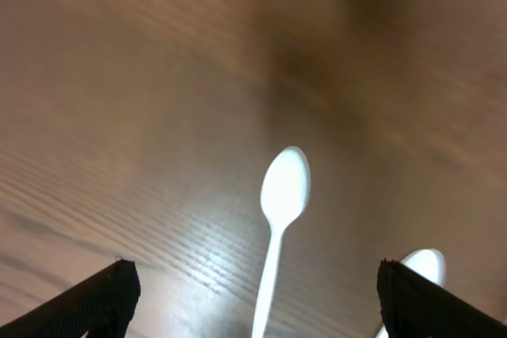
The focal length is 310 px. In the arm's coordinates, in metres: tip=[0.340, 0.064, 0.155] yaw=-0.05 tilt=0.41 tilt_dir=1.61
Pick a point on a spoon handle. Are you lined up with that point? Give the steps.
Spoon handle: at (269, 270)
Where the gripper would land: (260, 200)
Gap right in the image ≈ 0.008 m
Gap up in the image ≈ -0.061 m
Image right, in the arm's axes = (cos(yaw), sin(yaw)) = (cos(-0.05), sin(-0.05)) = (0.999, -0.050)
Image up, in the arm's axes = (-sin(yaw), cos(yaw)) = (0.050, 0.999)
Move = gap right * image right + gap up * image up = 0.008 * (0.999, -0.050) + (-0.061) * (0.050, 0.999) = (0.005, -0.061) m
Goal = tip + move = (0.340, 0.064) + (0.005, -0.061) = (0.345, 0.003) m
Distance to move = sqrt(0.005^2 + (-0.061)^2) = 0.061 m
Lined up (within 0.02 m)? 0.061 >= 0.02, so no
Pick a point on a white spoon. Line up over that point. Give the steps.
White spoon: at (286, 182)
Where the gripper would land: (260, 200)
Gap right in the image ≈ 0.021 m
Gap up in the image ≈ 0.015 m
Image right, in the arm's axes = (cos(yaw), sin(yaw)) = (cos(-0.05), sin(-0.05)) = (0.999, -0.050)
Image up, in the arm's axes = (-sin(yaw), cos(yaw)) = (0.050, 0.999)
Move = gap right * image right + gap up * image up = 0.021 * (0.999, -0.050) + 0.015 * (0.050, 0.999) = (0.022, 0.014) m
Goal = tip + move = (0.340, 0.064) + (0.022, 0.014) = (0.362, 0.078) m
Distance to move = sqrt(0.022^2 + 0.014^2) = 0.026 m
Lined up before the move (within 0.02 m)? 0.026 >= 0.02, so no
